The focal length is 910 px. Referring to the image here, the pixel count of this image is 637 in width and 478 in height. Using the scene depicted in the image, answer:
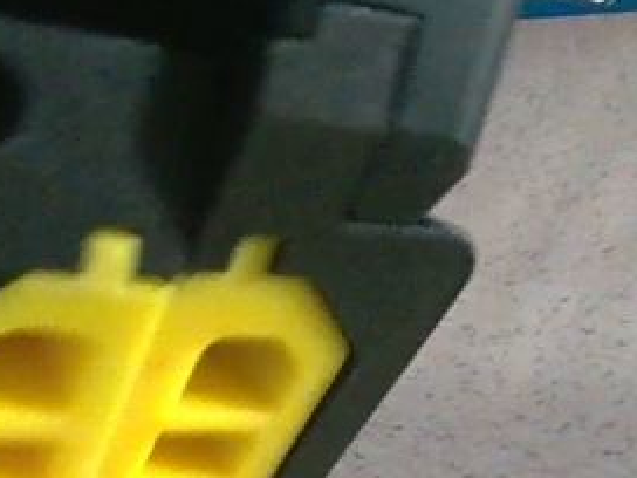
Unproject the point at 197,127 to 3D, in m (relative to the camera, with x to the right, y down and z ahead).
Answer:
(-0.008, -0.007, 0.062)

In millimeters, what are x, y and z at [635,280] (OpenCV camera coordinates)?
(117, 17, 369)

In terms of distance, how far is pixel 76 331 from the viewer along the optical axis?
65mm

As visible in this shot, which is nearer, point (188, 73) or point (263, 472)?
point (188, 73)

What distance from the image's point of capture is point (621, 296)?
363 millimetres

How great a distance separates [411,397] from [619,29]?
0.320m

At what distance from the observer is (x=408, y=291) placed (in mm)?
76

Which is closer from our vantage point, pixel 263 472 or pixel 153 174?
pixel 153 174

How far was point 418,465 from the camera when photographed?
1.009 feet

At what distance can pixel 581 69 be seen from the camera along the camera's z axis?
53.9cm

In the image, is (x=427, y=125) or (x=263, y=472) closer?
(x=427, y=125)

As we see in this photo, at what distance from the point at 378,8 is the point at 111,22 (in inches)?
0.65

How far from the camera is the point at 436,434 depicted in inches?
12.53

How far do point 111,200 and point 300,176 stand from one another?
0.013m

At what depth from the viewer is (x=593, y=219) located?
0.410m

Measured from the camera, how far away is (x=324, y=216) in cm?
6.7

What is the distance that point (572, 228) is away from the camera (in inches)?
16.10

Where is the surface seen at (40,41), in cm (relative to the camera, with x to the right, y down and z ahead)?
(-1.7, -1.2, 5.5)

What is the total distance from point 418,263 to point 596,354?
28.0cm

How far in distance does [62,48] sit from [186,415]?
3.6cm

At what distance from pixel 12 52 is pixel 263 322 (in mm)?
30
